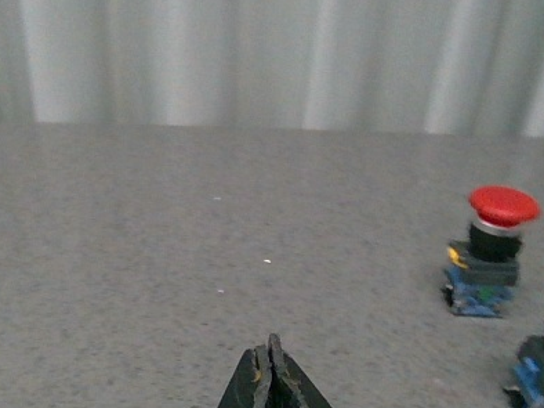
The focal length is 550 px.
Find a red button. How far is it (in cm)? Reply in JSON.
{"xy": [501, 206], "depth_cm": 31.0}
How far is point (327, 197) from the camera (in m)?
0.497
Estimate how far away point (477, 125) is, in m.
0.644
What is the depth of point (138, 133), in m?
0.653
